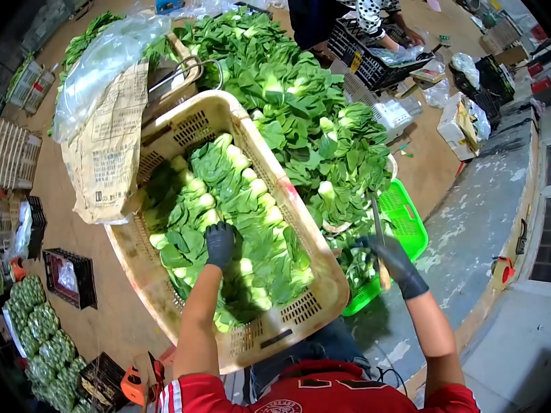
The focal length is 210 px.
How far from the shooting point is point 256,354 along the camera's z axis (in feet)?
1.510

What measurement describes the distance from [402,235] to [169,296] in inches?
53.21

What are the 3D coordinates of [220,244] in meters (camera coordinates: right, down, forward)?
(-0.151, 0.104, 0.563)

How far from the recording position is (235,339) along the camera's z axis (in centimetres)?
56.4

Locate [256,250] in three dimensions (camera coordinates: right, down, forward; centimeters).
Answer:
(-6.0, 14.0, 65.9)

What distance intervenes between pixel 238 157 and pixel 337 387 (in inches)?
25.44

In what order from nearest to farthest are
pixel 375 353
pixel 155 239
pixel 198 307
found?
1. pixel 198 307
2. pixel 155 239
3. pixel 375 353

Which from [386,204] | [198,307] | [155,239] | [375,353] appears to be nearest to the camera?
[198,307]

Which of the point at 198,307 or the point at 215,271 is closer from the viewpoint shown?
the point at 198,307

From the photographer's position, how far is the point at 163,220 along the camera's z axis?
61.1 cm

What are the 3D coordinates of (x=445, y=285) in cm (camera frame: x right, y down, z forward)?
(77.0, 36.1, 68.4)

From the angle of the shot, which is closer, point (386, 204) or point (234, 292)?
point (234, 292)

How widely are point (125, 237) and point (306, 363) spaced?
56.5 cm

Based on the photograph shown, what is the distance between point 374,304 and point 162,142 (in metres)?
1.219

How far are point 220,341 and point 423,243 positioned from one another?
1.159m

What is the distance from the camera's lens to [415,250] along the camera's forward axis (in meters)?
1.090

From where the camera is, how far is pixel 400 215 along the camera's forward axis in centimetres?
116.8

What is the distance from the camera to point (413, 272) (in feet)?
1.045

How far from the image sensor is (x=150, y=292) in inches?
17.98

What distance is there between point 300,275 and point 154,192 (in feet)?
1.818

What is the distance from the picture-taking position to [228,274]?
641 millimetres

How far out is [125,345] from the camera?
3.701ft
